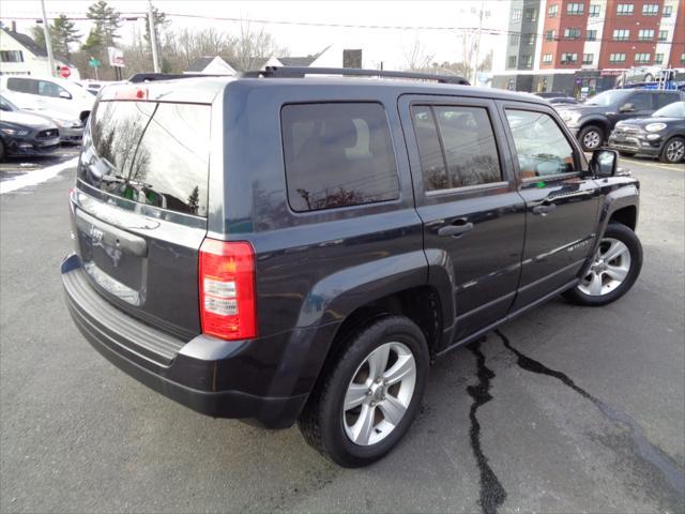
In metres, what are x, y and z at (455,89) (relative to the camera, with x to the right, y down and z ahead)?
(0.65, -0.97, 2.79)

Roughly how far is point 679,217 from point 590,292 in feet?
15.0

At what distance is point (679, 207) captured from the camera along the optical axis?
27.3 ft

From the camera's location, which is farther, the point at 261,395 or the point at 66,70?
the point at 66,70

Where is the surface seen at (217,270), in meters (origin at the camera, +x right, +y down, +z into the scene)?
(-0.48, 0.05, 1.84)

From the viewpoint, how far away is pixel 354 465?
2.42 m

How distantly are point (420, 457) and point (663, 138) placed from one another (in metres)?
13.4

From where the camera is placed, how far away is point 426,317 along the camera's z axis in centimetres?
270

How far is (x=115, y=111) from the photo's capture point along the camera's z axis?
2428mm

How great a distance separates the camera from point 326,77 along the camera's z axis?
2.36 metres

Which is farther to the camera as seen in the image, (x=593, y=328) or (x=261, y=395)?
(x=593, y=328)

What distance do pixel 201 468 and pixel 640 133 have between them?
1421 centimetres

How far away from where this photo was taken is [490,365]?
3.44 metres

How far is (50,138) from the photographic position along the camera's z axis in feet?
39.6

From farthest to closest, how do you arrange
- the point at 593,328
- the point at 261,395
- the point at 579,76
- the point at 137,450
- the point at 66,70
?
1. the point at 579,76
2. the point at 66,70
3. the point at 593,328
4. the point at 137,450
5. the point at 261,395

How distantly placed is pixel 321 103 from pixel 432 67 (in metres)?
43.0

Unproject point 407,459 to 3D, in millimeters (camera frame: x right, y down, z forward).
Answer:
(339, 1062, 2525)

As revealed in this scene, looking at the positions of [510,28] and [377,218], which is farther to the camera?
[510,28]

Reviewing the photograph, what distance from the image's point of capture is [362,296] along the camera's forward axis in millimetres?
2154

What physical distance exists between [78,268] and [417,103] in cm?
213

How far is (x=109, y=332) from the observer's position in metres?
2.28

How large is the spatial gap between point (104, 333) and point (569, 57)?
262 ft

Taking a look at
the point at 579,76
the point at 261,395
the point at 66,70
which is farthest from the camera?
the point at 579,76
